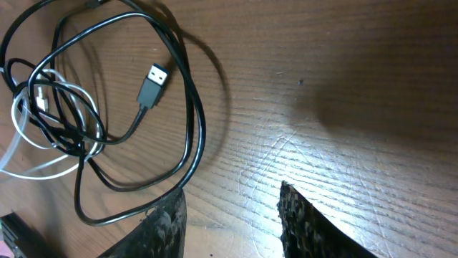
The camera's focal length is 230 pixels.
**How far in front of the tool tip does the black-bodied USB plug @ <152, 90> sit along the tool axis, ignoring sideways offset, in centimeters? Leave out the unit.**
9.7

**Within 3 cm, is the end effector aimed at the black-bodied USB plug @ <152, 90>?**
No

